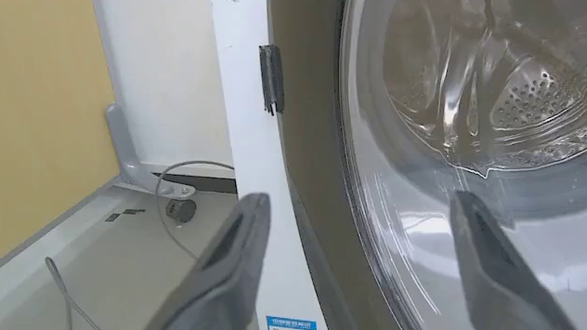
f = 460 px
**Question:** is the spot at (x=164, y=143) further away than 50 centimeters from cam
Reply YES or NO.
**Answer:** YES

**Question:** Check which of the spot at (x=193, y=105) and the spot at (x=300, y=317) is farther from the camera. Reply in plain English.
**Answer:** It would be the spot at (x=193, y=105).

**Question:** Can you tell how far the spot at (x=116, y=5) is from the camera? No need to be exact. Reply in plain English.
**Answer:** 107 centimeters, roughly.

